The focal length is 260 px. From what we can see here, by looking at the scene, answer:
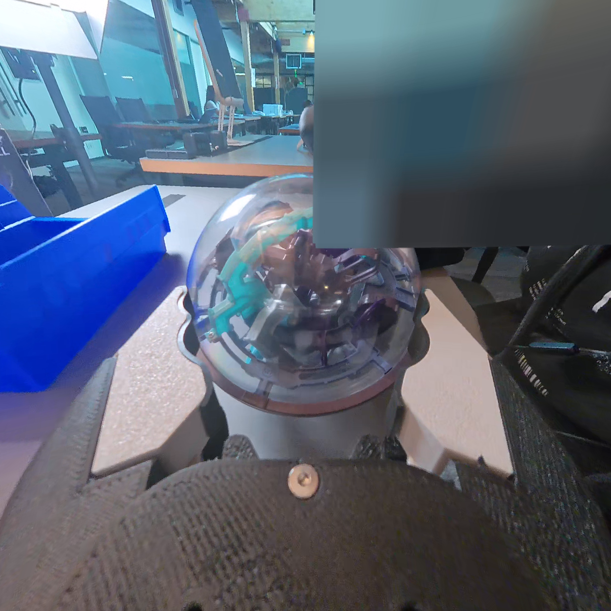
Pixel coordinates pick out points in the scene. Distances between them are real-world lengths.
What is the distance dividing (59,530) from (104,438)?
0.057ft

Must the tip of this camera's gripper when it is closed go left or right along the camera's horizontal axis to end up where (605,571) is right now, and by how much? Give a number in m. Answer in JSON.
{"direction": "right", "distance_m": 0.050}

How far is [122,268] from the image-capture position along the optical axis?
11.93 inches

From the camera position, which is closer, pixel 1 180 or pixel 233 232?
pixel 233 232

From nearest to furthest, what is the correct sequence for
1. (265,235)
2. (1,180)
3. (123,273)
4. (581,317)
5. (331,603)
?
(331,603) → (265,235) → (581,317) → (123,273) → (1,180)

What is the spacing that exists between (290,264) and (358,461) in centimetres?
8.6

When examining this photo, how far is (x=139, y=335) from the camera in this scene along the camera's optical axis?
3.63 inches

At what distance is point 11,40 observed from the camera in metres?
0.470

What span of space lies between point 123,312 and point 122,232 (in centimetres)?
9.3

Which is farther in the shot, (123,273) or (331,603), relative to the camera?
(123,273)

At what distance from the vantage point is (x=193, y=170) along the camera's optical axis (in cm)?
75.6

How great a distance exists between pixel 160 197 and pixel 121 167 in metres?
4.829

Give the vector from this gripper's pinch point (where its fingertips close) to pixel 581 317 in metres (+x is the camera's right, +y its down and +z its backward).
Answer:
(0.209, 0.023, -0.041)

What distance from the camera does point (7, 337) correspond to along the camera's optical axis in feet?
0.587

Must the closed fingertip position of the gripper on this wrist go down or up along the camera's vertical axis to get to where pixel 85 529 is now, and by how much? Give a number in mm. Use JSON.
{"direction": "down", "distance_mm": 55}

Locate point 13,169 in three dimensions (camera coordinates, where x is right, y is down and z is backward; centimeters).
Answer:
(-41.9, -19.5, -36.8)

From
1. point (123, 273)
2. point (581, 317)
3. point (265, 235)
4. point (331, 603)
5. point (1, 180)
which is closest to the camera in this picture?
point (331, 603)

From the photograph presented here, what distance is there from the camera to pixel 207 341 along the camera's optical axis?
123mm

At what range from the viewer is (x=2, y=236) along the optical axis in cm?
34.5

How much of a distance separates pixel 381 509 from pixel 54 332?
285mm

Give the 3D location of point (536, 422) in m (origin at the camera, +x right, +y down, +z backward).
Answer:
(0.059, 0.030, -0.065)

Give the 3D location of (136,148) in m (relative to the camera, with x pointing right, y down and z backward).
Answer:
(-2.269, -2.111, -3.439)

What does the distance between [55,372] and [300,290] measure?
0.246m

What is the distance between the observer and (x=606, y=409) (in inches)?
6.35

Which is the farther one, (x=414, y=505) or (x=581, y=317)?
(x=581, y=317)

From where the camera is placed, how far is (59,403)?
0.670 feet

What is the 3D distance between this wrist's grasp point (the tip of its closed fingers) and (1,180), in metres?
0.498
